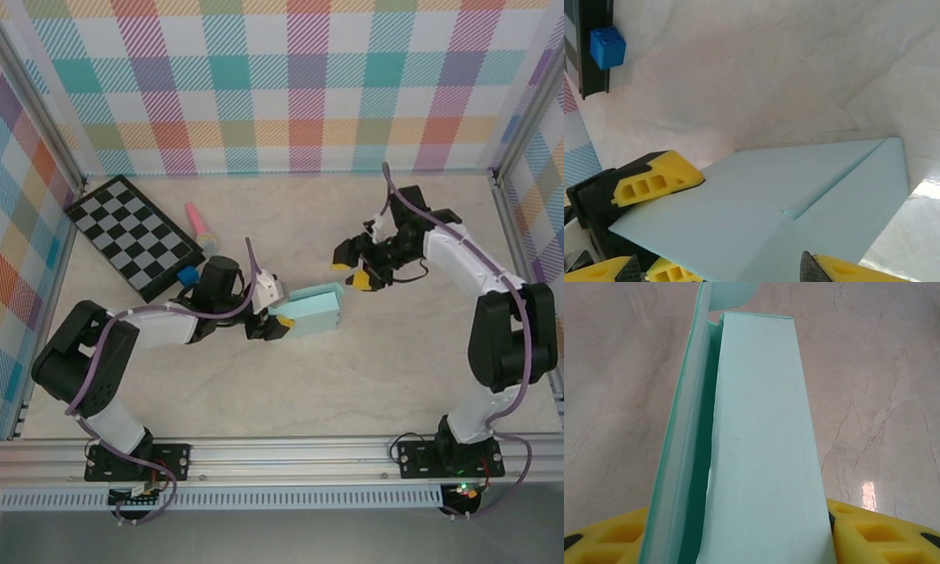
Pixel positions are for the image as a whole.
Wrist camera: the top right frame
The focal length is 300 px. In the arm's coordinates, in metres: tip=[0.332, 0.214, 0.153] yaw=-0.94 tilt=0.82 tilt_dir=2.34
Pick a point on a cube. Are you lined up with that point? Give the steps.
Cube: at (606, 48)
Spot straight below the gripper: (791, 212)
Error right in the image ≈ -0.328 m
Error up in the image ≈ 0.004 m
Image right, in the arm's axes = (cos(yaw), sin(yaw)) = (cos(-0.94), sin(-0.94)) = (0.590, -0.808)
Image up, in the arm's axes = (-sin(yaw), cos(yaw)) = (0.808, 0.590)
Move = error right × image right + error up × image up = -0.328 × (0.590, -0.808) + 0.004 × (0.808, 0.590) = (-0.190, 0.267) m
New position = tip + move = (0.332, 0.214) + (-0.190, 0.267) = (0.142, 0.481) m
Distance to move = √((-0.190)² + 0.267²) = 0.328 m
Lined up (within 0.02 m)? 0.328 ≥ 0.02, so no
